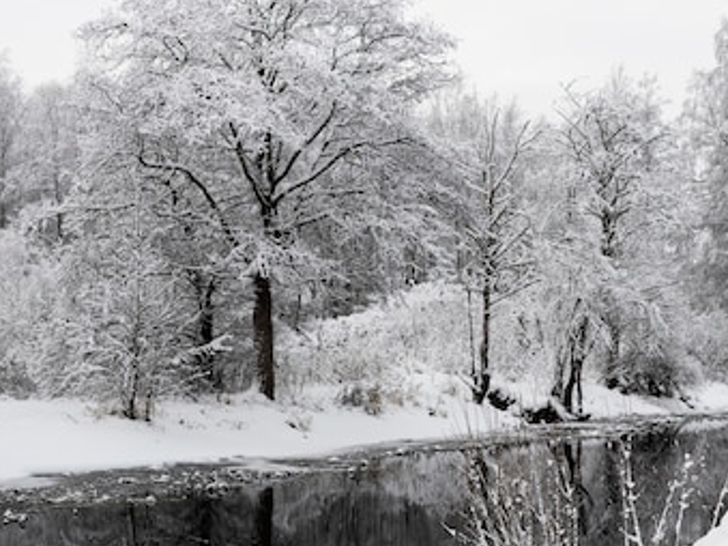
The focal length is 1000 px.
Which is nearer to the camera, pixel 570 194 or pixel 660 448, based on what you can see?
pixel 660 448

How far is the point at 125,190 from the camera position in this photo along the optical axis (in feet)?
67.7

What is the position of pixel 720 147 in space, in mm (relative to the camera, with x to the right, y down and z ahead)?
(12367, -4360, 34123)

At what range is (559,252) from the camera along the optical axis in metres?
24.7

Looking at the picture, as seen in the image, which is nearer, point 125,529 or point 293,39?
point 125,529

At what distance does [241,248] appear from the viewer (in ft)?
63.9

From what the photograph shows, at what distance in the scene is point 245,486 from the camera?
15.2 metres

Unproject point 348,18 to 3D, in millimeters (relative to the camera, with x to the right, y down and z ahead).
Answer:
(-292, -5190, 20648)

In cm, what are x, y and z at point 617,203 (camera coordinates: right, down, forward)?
(694, -191, 2702)

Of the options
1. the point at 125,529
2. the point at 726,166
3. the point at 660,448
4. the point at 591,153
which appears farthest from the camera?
the point at 726,166

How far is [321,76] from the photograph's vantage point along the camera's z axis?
19.5m

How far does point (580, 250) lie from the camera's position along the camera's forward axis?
2471cm

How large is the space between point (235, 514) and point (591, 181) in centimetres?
1669

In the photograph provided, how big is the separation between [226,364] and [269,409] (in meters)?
1.93

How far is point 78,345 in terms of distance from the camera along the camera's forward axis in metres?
18.2

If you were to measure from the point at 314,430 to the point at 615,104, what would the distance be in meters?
13.1

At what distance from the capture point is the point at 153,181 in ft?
67.5

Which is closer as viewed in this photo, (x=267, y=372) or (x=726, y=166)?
(x=267, y=372)

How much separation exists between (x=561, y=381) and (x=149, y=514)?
1425cm

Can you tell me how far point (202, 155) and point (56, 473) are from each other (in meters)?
7.97

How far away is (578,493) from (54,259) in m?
12.2

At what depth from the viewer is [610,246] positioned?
87.5 feet

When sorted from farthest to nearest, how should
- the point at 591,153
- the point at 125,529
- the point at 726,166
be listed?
1. the point at 726,166
2. the point at 591,153
3. the point at 125,529
